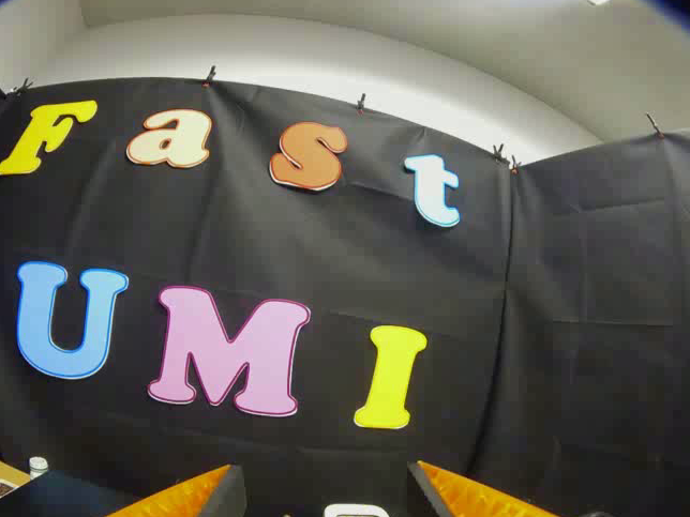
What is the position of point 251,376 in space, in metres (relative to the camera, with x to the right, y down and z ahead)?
(-0.217, 0.306, 0.744)

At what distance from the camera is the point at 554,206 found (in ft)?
3.166

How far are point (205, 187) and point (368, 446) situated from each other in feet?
2.858

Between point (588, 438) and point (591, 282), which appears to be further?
point (591, 282)

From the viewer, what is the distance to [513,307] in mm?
968

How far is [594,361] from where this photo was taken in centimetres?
68.7

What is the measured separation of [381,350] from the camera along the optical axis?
0.840m

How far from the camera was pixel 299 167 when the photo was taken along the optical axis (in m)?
0.925

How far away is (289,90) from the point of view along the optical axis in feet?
3.327

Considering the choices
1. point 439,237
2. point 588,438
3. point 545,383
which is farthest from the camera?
point 439,237

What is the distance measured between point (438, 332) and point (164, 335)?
0.695m

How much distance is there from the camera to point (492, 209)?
1.074m

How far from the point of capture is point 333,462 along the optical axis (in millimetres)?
721

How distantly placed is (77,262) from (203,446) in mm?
621

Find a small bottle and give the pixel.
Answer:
(38, 466)

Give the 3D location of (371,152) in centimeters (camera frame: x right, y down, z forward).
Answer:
(7.9, -36.6, 100.6)

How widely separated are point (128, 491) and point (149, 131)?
1145 mm

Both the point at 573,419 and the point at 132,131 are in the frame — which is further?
the point at 132,131
